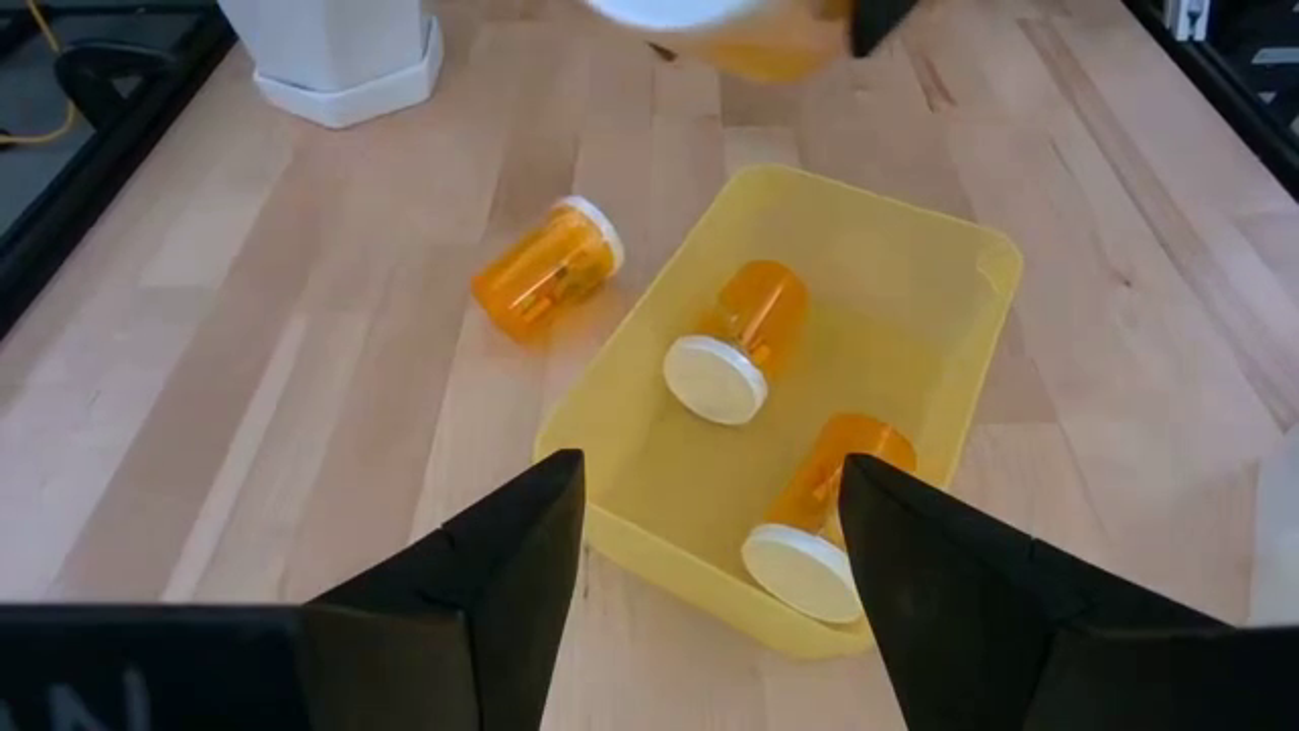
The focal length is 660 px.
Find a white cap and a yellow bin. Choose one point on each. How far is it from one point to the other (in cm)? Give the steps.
White cap: at (715, 378), depth ~ 27.6 cm
Yellow bin: at (908, 273), depth ~ 30.3 cm
Difference in the image plane ~ 10.4 cm
Depth difference = 30.3 - 27.6 = 2.7 cm
Total distance = sqrt(difference in the image plane**2 + depth difference**2) = sqrt(10.4**2 + 2.7**2) = 10.7 cm
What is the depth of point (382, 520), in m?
0.275
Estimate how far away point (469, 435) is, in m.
0.299
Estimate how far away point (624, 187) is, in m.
0.402
